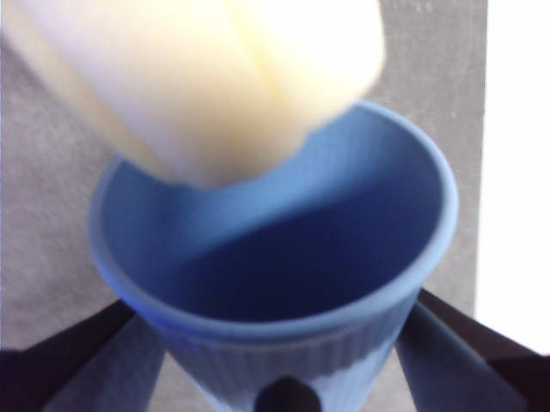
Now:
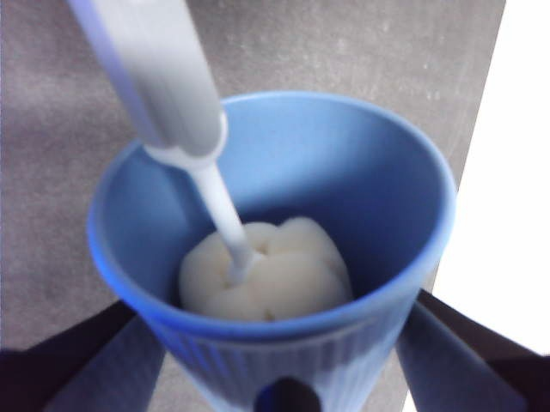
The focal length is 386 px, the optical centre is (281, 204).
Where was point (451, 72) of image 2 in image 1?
out of view
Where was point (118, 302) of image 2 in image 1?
on the gripper
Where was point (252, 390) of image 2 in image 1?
on the gripper
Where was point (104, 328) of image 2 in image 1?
on the gripper
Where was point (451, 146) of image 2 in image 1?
[460, 52]
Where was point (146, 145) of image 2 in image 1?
moved
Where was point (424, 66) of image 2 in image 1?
out of view
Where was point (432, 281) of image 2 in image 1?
[475, 209]
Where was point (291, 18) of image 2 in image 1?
out of view
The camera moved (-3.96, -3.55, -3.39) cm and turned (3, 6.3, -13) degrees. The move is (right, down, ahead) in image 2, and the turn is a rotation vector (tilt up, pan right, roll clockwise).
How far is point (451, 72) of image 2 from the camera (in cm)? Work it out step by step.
Match in image 1: out of view, so can't triangulate
Depth by eye ≈ 50.6 cm
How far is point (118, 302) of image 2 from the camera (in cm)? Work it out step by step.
Match in image 1: it moves with the camera, so can't triangulate
Depth by eye ≈ 9.7 cm
